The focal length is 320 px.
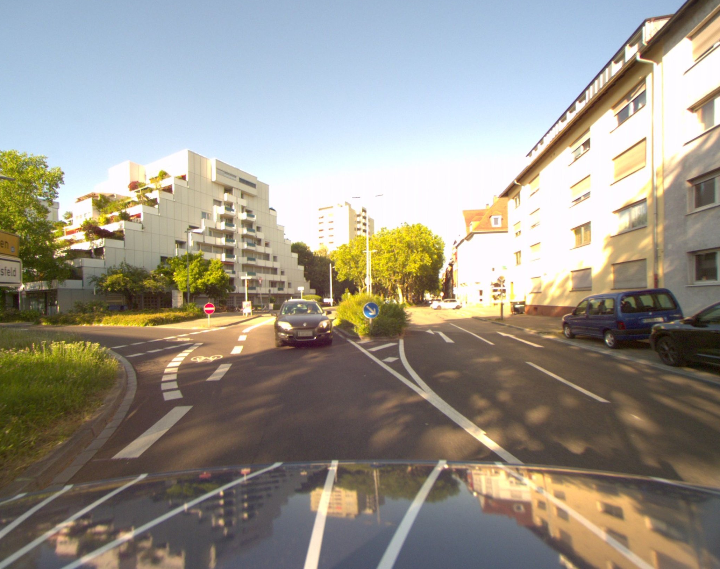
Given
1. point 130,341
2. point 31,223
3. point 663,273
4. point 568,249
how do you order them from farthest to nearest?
1. point 31,223
2. point 568,249
3. point 663,273
4. point 130,341

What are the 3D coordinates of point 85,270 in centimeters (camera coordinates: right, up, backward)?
(-3368, 167, -3634)

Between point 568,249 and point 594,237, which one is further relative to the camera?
point 568,249

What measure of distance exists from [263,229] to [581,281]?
184ft

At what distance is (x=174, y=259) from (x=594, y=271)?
47.2 metres

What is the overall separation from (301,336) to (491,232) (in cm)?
4730

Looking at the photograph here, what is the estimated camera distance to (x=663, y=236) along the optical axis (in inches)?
578

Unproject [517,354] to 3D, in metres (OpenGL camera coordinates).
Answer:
(4.62, -2.10, -9.81)

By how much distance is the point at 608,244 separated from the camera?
18.4 m

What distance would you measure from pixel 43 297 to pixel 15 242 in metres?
14.3

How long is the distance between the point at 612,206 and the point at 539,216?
9.43 meters

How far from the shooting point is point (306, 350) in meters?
9.50

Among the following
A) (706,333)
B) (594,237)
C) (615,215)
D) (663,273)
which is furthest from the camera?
(594,237)

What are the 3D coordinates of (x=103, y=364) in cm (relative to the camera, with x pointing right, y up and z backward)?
(-582, -180, -664)

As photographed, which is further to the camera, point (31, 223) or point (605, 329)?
point (31, 223)

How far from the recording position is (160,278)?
3883 centimetres

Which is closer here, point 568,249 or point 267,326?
point 267,326

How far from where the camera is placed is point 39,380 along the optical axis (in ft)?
15.6

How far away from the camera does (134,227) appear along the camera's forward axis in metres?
42.2

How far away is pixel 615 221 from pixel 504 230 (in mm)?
32704

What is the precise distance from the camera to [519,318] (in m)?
25.7

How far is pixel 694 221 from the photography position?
43.2ft

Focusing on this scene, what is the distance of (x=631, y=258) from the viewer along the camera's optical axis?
1660 cm
